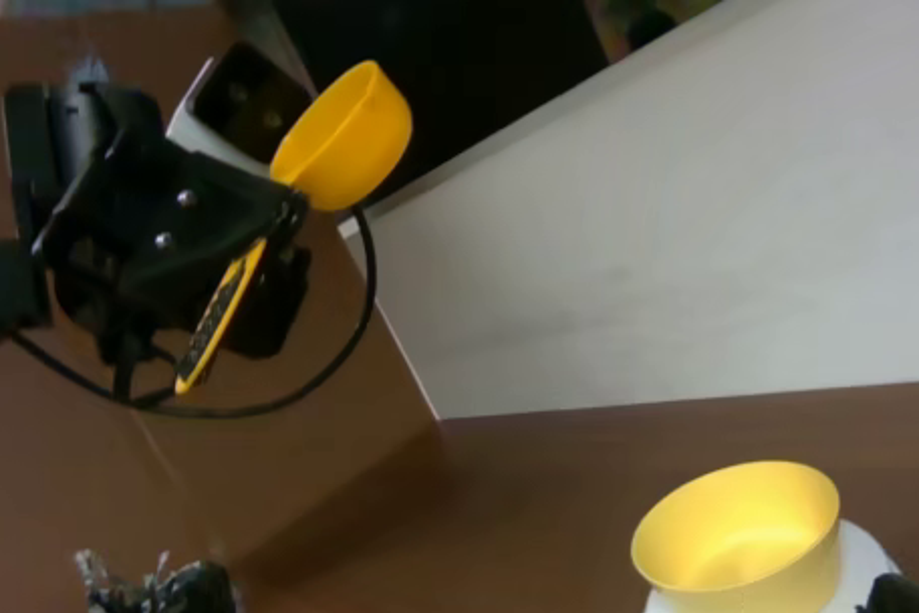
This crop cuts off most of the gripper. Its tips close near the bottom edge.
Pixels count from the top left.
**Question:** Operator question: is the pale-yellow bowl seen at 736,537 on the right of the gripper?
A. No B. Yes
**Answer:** B. Yes

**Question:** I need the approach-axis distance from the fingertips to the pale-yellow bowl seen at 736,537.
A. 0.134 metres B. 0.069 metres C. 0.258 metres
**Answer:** C. 0.258 metres

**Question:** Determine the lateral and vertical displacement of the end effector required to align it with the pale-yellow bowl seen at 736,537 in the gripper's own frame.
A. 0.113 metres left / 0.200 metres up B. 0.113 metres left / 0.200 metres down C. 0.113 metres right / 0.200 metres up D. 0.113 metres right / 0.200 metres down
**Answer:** D. 0.113 metres right / 0.200 metres down

